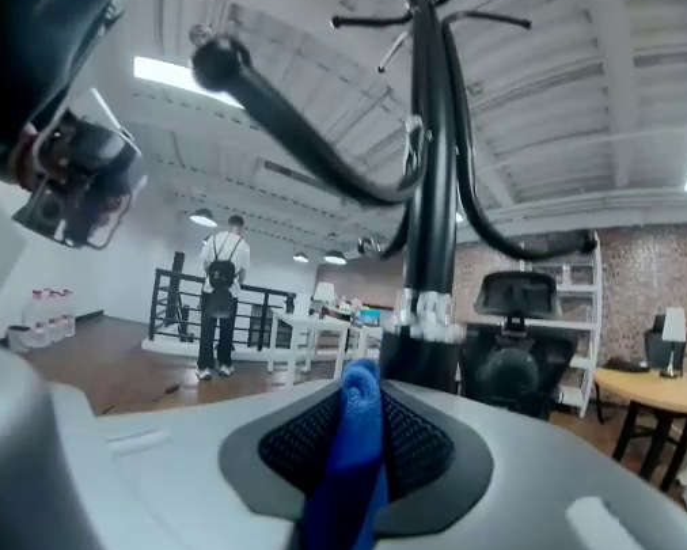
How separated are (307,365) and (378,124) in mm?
3089

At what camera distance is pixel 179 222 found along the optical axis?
16.116ft

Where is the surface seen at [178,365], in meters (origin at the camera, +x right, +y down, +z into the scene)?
(-1.805, 0.964, 1.804)

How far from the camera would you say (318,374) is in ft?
8.021

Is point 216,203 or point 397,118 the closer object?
point 397,118

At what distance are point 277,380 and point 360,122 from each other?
10.068 ft

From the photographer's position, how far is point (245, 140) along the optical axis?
2430 millimetres

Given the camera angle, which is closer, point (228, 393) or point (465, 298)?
point (228, 393)

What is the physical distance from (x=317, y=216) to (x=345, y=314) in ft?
10.170

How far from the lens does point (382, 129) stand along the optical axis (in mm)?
2129

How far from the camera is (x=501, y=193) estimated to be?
2.170 meters

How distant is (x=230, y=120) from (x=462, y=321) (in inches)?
182.60

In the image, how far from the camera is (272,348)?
8.487ft

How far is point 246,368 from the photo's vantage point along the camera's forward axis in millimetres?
2212

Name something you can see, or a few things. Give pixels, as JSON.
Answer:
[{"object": "blue cloth", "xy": [348, 495]}]

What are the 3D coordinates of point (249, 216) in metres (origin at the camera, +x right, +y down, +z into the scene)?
(-2.718, -1.674, 5.570)

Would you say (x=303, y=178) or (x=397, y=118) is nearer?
(x=397, y=118)

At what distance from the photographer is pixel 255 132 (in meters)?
2.384
